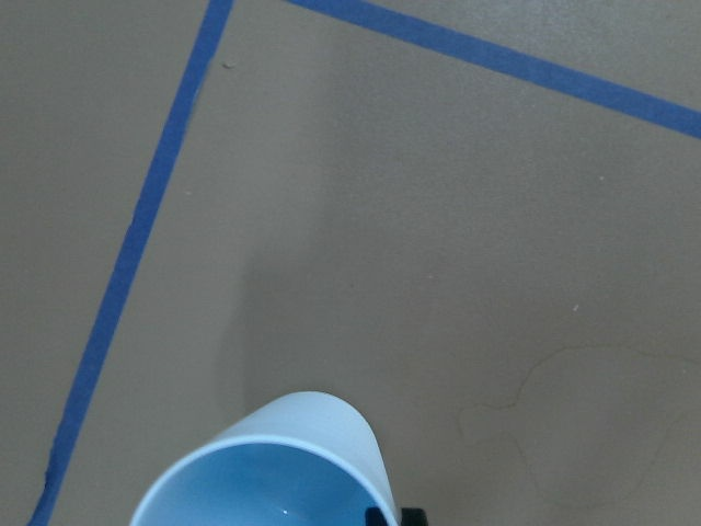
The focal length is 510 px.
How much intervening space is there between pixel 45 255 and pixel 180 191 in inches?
2.63

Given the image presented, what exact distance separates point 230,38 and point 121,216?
8.9 cm

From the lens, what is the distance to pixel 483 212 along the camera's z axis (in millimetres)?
210

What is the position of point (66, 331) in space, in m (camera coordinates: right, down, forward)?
(-0.124, 0.030, 0.222)

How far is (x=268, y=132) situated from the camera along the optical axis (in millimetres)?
215

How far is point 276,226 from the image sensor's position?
21.5cm

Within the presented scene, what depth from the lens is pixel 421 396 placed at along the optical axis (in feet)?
0.698

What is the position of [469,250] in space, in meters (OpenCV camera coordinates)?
(0.050, -0.005, 0.210)

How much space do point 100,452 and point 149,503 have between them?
8.4 centimetres

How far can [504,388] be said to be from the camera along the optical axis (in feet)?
0.691

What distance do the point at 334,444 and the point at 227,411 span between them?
7.5 cm

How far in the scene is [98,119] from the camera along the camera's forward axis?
219 mm

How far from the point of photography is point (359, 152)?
8.37 inches

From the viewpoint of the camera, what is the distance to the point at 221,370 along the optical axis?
0.716 feet

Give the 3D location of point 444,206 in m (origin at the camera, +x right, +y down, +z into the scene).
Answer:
(0.039, -0.023, 0.211)

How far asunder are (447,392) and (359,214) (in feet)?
0.273

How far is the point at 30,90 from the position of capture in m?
0.221

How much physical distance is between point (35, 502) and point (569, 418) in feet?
0.771
